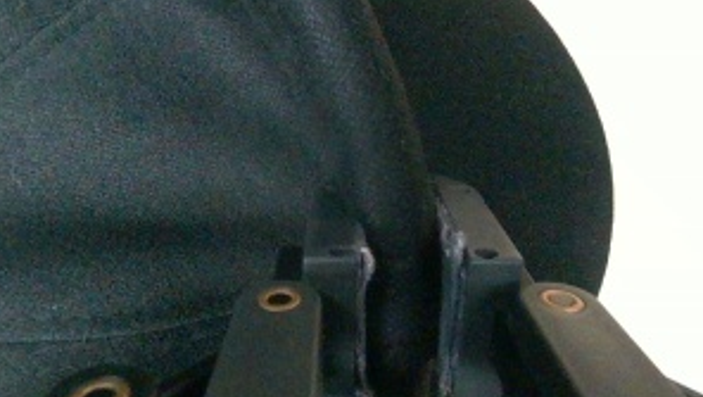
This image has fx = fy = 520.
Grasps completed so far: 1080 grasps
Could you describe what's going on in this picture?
A dark gripper reaches in from the bottom, with a fold of dark fabric between its two jaws. More of the fabric fills the left side, and a dark piece with a curved edge stands out against a bright white background on the right.
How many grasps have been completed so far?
1080 grasps
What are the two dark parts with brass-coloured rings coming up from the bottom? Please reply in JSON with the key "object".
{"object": "gripper jaws"}
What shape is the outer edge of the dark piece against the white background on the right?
Rounded, like an arc
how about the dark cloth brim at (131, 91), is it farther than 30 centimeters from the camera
no
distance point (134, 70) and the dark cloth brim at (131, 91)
~0.6 centimeters
